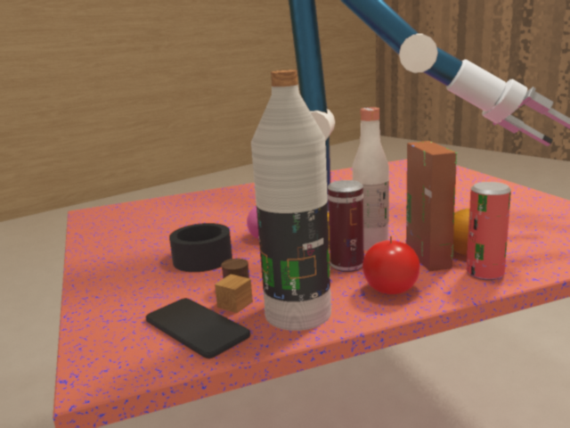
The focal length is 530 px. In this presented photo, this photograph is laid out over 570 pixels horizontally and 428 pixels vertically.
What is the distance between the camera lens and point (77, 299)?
2.576 feet

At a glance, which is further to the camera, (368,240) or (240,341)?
(368,240)

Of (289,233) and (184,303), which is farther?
(184,303)

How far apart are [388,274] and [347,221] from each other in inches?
4.59

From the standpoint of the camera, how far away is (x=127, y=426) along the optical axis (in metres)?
1.483

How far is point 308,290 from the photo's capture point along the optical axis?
0.650 m

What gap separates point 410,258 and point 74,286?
511 millimetres

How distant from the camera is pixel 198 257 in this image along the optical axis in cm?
84.1

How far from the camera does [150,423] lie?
4.880 feet

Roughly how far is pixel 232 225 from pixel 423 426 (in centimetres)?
80.4

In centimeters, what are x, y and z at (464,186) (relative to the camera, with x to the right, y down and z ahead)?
(40.7, -6.2, 120.5)

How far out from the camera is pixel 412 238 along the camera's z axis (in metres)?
0.851

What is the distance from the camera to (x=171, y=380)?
1.912ft

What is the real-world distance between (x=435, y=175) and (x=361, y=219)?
0.126 meters

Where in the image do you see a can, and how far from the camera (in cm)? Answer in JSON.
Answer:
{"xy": [346, 225], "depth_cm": 78.8}

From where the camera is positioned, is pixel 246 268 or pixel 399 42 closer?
pixel 246 268

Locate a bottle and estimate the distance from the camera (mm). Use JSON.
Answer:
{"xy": [372, 179], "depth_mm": 851}

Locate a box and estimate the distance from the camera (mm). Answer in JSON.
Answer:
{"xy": [431, 203], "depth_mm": 767}

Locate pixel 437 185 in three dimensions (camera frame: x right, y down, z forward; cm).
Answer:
(21.8, -4.0, 76.0)

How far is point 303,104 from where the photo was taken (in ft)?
1.999
